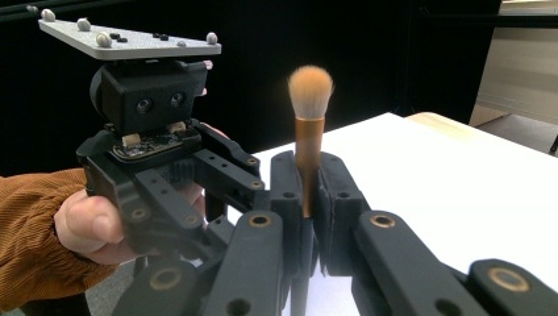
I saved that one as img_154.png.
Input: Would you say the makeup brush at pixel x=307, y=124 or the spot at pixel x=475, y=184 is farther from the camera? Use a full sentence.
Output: Checking the makeup brush at pixel x=307, y=124 against the spot at pixel x=475, y=184, the farther from the camera turns out to be the spot at pixel x=475, y=184.
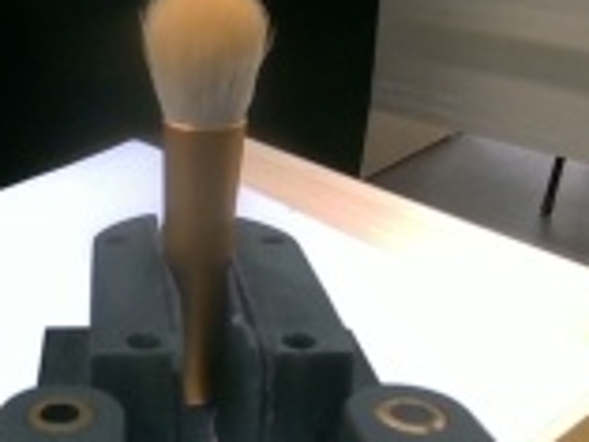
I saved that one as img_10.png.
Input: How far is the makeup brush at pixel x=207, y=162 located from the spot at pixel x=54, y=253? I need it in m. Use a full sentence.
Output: The Euclidean distance from the makeup brush at pixel x=207, y=162 to the spot at pixel x=54, y=253 measures 0.461 m.
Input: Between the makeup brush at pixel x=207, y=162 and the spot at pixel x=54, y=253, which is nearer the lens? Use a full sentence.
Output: Out of the spot at pixel x=54, y=253 and the makeup brush at pixel x=207, y=162, closest to the camera is the makeup brush at pixel x=207, y=162.
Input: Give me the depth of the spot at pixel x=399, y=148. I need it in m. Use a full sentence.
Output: Looking through the camera, the spot at pixel x=399, y=148 is about 2.216 m away.
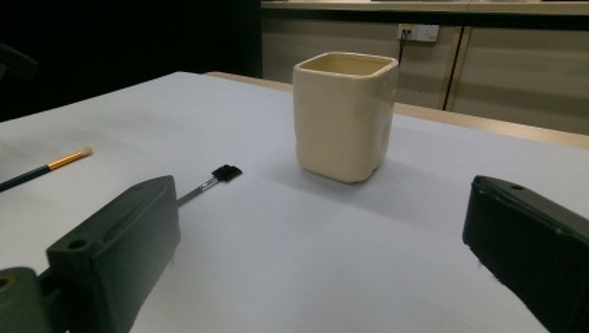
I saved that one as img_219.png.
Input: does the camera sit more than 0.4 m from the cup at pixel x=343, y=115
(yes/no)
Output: No.
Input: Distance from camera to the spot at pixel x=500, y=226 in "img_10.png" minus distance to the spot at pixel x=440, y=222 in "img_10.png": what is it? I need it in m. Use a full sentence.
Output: The difference in camera distance, the spot at pixel x=500, y=226 in "img_10.png" minus the spot at pixel x=440, y=222 in "img_10.png", is 1.358 m.
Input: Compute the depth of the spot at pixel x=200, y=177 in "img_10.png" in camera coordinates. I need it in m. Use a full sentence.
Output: The spot at pixel x=200, y=177 in "img_10.png" appears at a camera distance of 0.089 m.
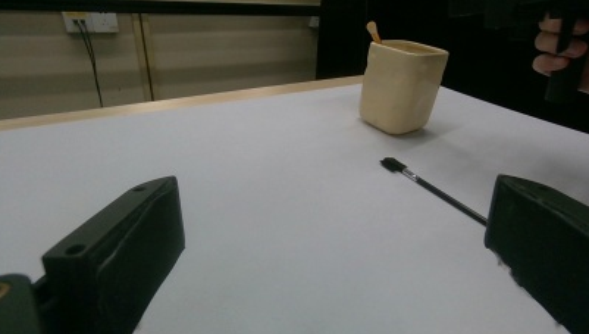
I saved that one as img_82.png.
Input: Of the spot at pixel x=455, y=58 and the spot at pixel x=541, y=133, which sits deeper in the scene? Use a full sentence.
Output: As for the spot at pixel x=455, y=58 and the spot at pixel x=541, y=133, the farther away is the spot at pixel x=455, y=58.
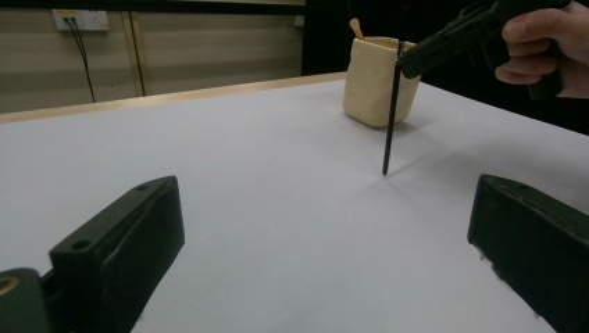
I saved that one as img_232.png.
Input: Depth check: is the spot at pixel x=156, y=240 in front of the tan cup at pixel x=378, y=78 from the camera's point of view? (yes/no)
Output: Yes.
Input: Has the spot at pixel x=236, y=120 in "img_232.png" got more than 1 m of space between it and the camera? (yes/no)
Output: No.
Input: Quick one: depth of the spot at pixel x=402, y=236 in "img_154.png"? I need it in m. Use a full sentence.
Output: The spot at pixel x=402, y=236 in "img_154.png" is at a depth of 0.062 m.
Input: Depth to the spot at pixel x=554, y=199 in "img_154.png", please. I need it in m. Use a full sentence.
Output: The range from the camera to the spot at pixel x=554, y=199 in "img_154.png" is 0.329 m.
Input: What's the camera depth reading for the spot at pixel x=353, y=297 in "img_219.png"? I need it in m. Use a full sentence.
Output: The distance between the camera and the spot at pixel x=353, y=297 in "img_219.png" comes out to 0.198 m.
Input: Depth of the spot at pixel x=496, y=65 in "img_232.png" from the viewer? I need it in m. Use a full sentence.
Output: The camera sees the spot at pixel x=496, y=65 in "img_232.png" at a depth of 0.266 m.
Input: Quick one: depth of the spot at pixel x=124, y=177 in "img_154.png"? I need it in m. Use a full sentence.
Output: The spot at pixel x=124, y=177 in "img_154.png" lies at roughly 0.144 m from the camera.
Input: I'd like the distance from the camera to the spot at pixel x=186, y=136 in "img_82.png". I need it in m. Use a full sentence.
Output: The distance between the camera and the spot at pixel x=186, y=136 in "img_82.png" comes out to 0.387 m.
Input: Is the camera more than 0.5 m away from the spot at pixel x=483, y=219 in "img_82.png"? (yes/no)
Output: No.
